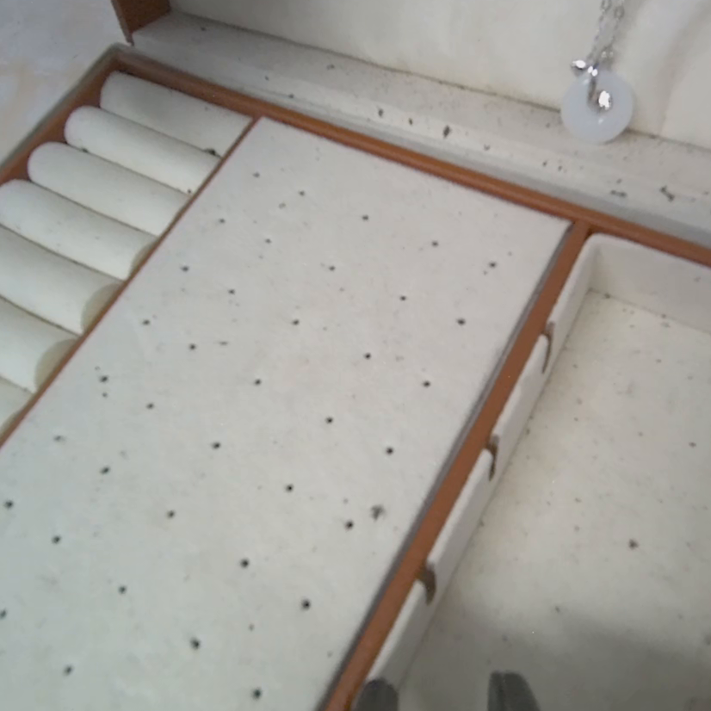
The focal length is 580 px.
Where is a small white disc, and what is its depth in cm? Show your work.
Position in the image: (594, 125)
Endpoints: (570, 87), (626, 126)
Size in the image = √((626 − 570)² + (126 − 87)²) = 68 px
Real size ≈ 1.6 cm
Depth = focal length × real size ÷ size in the image = 580 × 1.6 ÷ 68 = 13.6 cm
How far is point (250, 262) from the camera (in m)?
0.142
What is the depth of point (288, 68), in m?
0.165
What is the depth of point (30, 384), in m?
0.132
